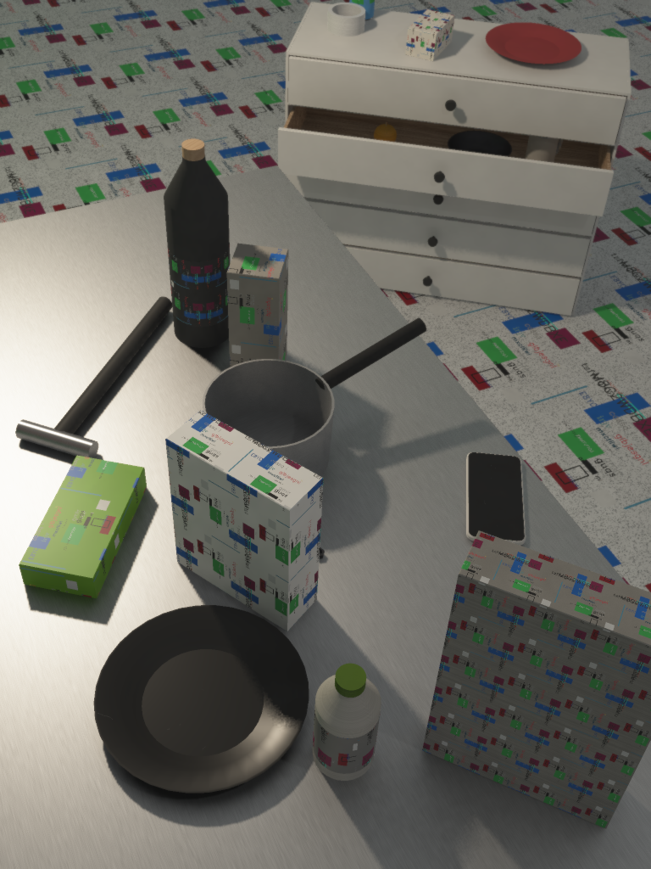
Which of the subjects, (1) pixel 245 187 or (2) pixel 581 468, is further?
(2) pixel 581 468

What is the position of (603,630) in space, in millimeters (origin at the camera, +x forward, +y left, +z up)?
(860, -230, -162)

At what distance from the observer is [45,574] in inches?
47.75

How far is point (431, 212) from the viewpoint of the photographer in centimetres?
281.3

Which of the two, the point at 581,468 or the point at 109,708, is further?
the point at 581,468

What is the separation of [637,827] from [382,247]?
6.847 feet

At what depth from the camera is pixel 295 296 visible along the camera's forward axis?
1.661 metres

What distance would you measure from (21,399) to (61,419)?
0.318 ft

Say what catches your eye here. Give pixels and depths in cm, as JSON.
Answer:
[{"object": "hammer", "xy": [93, 392], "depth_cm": 144.7}, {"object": "bottle", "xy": [346, 724], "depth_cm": 100.5}]

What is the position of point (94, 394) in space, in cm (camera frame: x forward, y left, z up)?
(144.6, 32.1, 5.6)

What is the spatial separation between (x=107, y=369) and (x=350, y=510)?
415mm

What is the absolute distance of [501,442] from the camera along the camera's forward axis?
144.1 centimetres

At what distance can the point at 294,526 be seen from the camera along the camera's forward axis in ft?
3.556

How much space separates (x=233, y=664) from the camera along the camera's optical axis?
1166mm

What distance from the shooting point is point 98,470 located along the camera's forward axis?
4.337 ft

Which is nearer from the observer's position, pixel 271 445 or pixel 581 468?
pixel 271 445

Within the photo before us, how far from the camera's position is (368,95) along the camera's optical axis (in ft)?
8.586

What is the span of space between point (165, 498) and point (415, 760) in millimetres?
469
